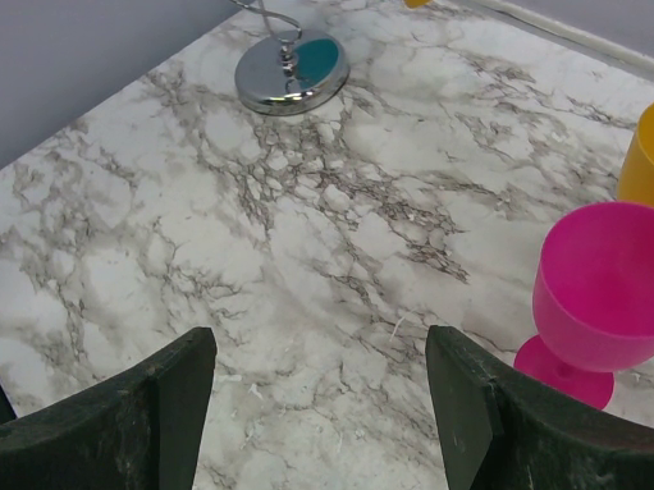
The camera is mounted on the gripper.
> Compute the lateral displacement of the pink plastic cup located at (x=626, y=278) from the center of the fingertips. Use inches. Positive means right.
+7.2
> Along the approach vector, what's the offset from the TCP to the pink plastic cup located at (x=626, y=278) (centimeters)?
11.1
